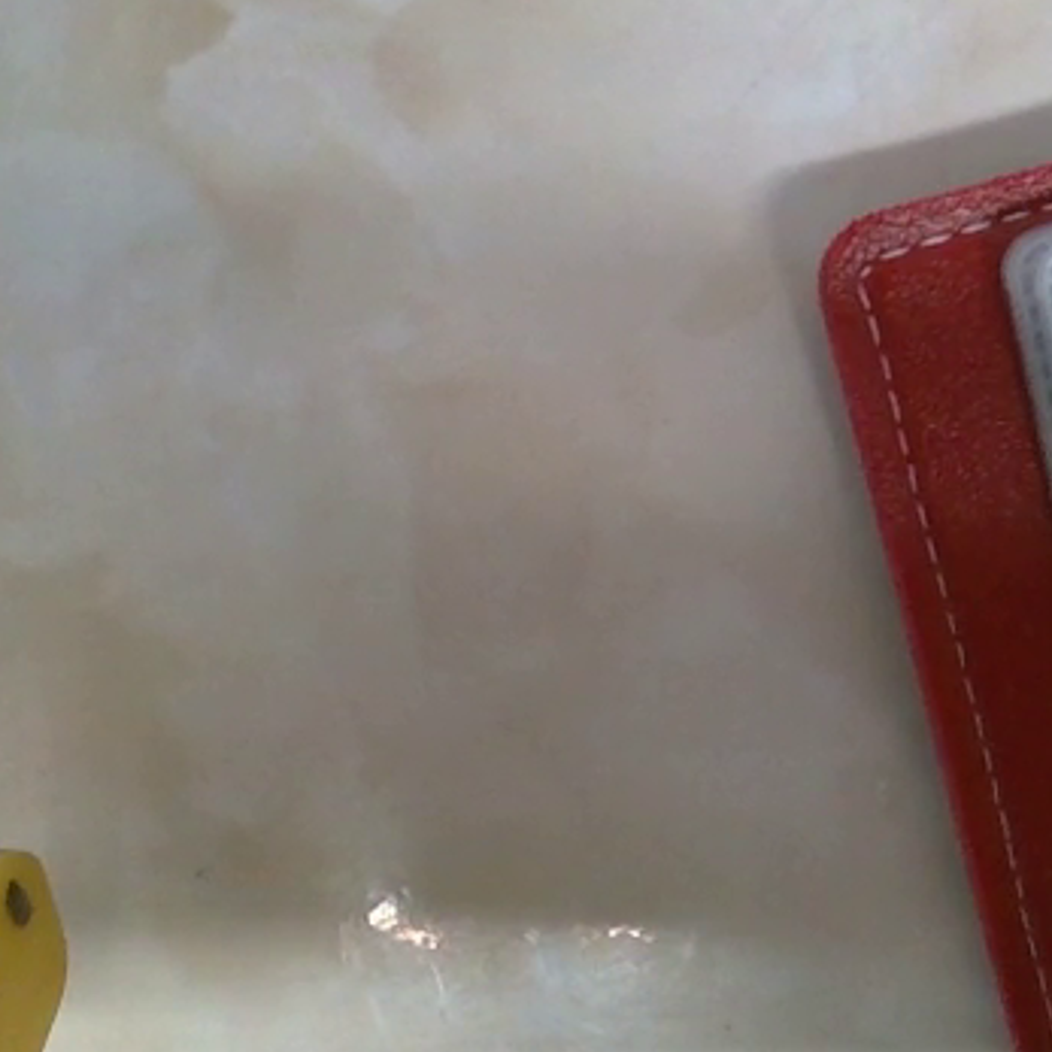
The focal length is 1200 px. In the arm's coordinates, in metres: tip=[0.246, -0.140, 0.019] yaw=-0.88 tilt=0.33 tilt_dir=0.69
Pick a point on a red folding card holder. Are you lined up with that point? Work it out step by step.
Red folding card holder: at (911, 280)
Where the gripper would land: (648, 871)
Offset right in the picture ≈ 0.020 m
Offset up in the picture ≈ 0.050 m
Picture right, in the arm's axes = (cos(yaw), sin(yaw)) = (cos(-0.88), sin(-0.88)) = (0.637, -0.771)
Picture up, in the arm's axes = (-sin(yaw), cos(yaw)) = (0.771, 0.637)
Move = offset right × picture right + offset up × picture up = 0.020 × (0.637, -0.771) + 0.050 × (0.771, 0.637) = (0.051, 0.016) m
Goal = tip + move = (0.246, -0.140) + (0.051, 0.016) = (0.297, -0.124) m
Length of the move = √(0.051² + 0.016²) = 0.053 m
Lined up (within 0.02 m)? 0.053 ≥ 0.02, so no
